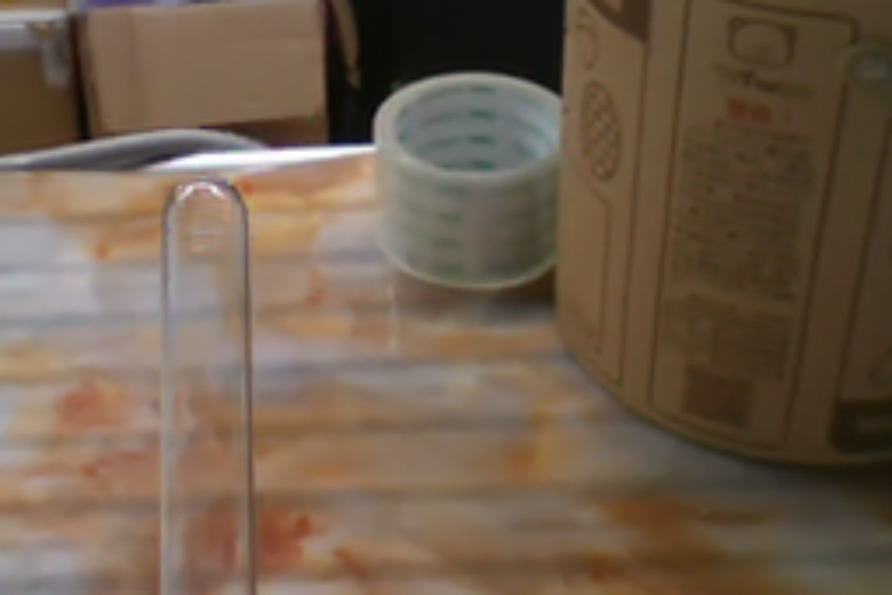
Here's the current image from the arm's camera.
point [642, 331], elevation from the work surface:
4.7 cm.
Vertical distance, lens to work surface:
46.5 cm.
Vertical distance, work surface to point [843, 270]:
10.3 cm.
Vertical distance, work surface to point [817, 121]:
16.7 cm.
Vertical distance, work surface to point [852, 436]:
2.0 cm.
